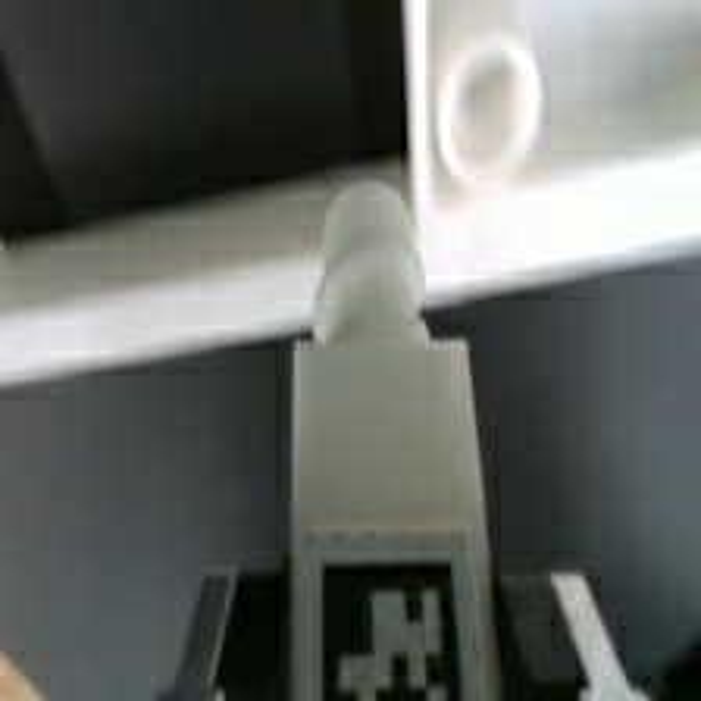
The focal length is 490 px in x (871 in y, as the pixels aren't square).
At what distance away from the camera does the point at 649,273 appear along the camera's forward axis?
0.753 ft

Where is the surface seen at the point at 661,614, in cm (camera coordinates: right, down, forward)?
(22.9, 11.4, 37.1)

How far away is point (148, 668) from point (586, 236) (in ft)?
1.27

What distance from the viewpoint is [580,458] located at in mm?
289

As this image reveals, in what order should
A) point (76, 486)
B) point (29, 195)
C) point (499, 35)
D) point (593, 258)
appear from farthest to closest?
point (76, 486) → point (29, 195) → point (593, 258) → point (499, 35)

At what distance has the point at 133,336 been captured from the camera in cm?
20.5

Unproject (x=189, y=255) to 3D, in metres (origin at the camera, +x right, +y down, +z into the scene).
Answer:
(-0.068, -0.021, 0.201)

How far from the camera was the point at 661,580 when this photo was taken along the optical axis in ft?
1.14

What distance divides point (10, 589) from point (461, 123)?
37.1 cm

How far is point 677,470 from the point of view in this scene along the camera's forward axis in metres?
0.29

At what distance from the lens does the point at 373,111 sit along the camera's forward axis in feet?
0.64

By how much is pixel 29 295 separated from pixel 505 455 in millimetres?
242

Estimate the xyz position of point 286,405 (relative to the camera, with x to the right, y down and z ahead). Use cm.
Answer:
(-3.8, 1.9, 27.1)

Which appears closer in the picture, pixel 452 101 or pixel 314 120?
pixel 452 101

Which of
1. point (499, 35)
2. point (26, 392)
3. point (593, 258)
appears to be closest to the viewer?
point (499, 35)

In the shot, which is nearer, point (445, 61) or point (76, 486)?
point (445, 61)

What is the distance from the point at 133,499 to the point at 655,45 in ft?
0.99

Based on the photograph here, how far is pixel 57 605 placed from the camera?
0.37m

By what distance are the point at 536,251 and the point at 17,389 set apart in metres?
0.27

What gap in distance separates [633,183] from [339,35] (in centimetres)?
10.8

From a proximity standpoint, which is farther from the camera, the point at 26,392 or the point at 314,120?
the point at 26,392

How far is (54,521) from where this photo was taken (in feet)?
1.05

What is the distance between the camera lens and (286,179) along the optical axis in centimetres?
20.9
